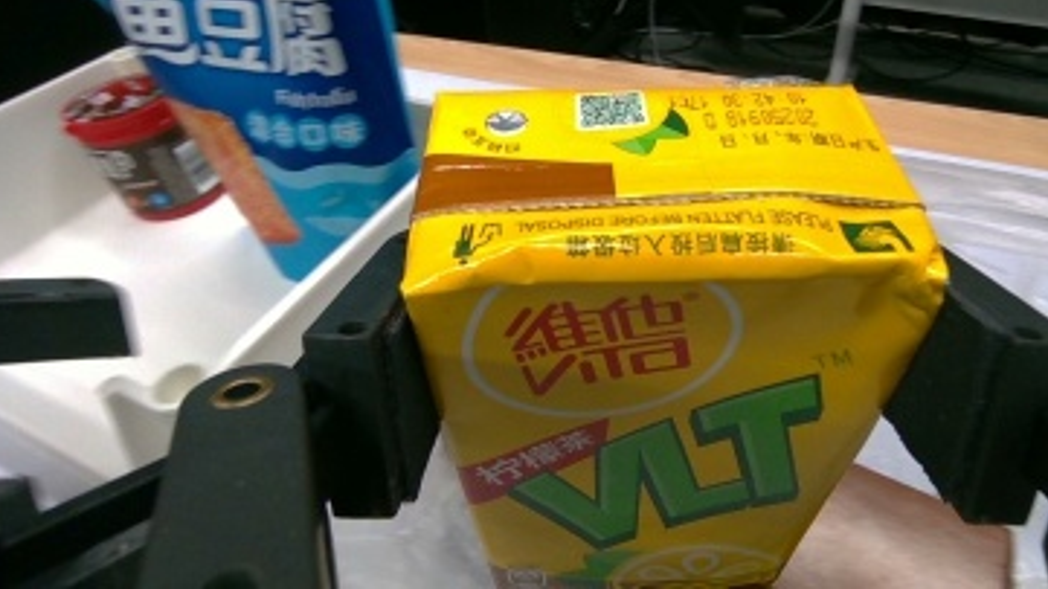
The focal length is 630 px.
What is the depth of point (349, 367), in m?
0.065
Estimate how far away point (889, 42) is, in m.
1.859
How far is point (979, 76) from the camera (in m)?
1.686
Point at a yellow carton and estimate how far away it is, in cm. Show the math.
Position in the image: (660, 340)
Edge pixels: (419, 338), (921, 338)
Size in pixels = 921 - 419 = 502 px
Real size: about 5.7 cm
Distance from the camera = focal length * real size / size in pixels = 630 * 5.7 / 502 = 7.2 cm
